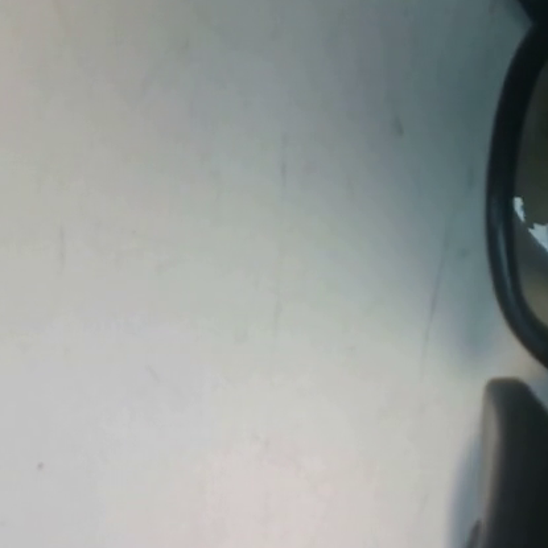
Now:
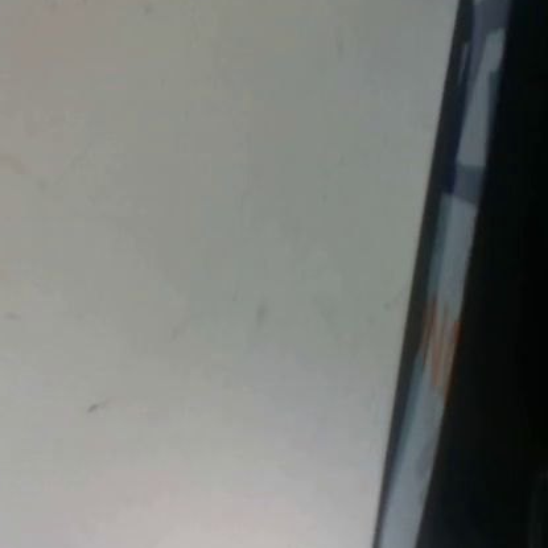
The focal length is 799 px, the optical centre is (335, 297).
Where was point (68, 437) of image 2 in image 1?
out of view
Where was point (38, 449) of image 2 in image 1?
out of view
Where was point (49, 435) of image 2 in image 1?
out of view
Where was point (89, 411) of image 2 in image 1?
out of view
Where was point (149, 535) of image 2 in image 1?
out of view
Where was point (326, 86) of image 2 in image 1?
out of view
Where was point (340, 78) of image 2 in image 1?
out of view
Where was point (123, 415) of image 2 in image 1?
out of view
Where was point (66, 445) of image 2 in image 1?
out of view
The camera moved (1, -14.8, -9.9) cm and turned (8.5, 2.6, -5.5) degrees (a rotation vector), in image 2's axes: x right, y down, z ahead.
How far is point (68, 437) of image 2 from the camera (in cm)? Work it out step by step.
In image 1: out of view, so can't triangulate
Estimated depth ≈ 19.7 cm
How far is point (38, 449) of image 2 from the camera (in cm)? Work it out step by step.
In image 1: out of view, so can't triangulate
Estimated depth ≈ 19.7 cm
